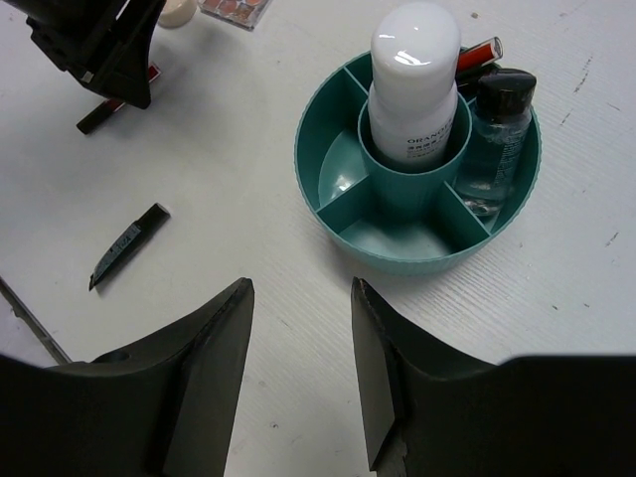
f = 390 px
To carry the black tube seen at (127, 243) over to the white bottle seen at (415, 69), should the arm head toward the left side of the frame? No.
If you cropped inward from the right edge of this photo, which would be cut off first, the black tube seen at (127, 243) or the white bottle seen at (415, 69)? The white bottle.
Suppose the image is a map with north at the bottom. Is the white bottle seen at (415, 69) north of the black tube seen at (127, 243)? No.
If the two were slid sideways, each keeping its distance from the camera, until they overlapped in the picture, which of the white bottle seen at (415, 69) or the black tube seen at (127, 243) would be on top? The white bottle.
